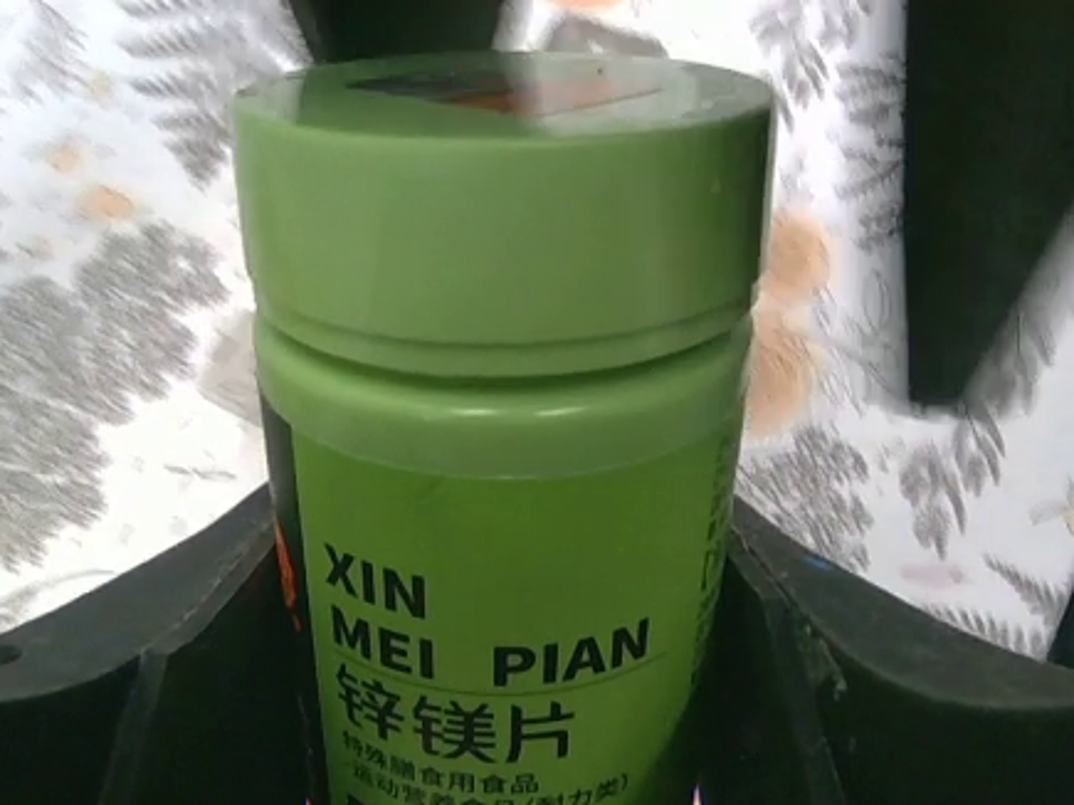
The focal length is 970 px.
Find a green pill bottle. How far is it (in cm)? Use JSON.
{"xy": [502, 245], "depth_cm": 7.0}
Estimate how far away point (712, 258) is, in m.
0.077
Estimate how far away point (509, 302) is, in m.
0.071
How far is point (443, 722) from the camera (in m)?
0.089
